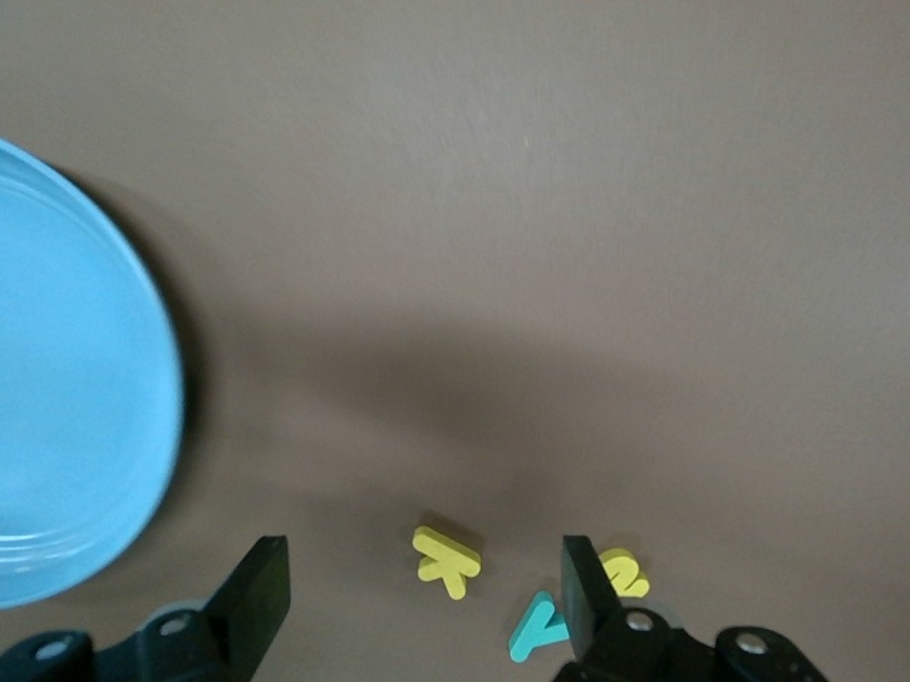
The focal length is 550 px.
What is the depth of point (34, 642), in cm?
9.9
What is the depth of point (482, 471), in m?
0.248
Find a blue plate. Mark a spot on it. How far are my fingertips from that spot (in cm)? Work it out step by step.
Where the fingertips would meet: pixel (424, 555), depth ≈ 16.4 cm
Blue plate: pixel (90, 358), depth ≈ 23.4 cm
Ahead = object depth − fingertip depth = 23.4 − 16.4 = 7.0 cm
Right of the fingertips ≈ -14.8 cm
Down from the fingertips ≈ -5.7 cm
Distance = √(ahead² + right² + down²) = √(7.0² + (-14.8)² + (-5.7)²) = 17.3 cm
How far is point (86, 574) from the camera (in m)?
0.226
